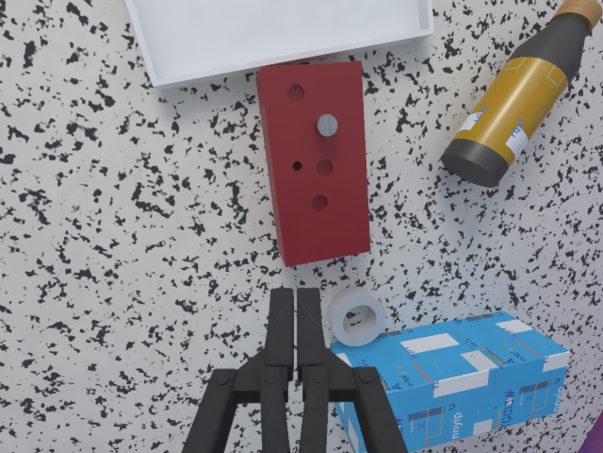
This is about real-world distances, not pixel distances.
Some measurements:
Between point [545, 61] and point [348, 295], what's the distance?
234 millimetres
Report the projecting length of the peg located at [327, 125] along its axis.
9 millimetres
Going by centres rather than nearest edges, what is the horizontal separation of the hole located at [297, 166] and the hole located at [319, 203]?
32 millimetres
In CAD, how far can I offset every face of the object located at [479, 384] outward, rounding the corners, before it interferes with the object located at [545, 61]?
143 millimetres
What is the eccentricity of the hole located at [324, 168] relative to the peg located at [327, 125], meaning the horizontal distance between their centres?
29 millimetres
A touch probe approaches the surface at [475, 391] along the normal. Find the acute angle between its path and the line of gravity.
0°
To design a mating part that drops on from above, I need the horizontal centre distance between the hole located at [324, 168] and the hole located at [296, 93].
53 millimetres
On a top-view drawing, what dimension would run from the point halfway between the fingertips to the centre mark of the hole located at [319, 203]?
44 millimetres
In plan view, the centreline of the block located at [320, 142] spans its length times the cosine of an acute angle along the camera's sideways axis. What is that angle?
84°
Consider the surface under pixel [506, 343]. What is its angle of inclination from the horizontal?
90°
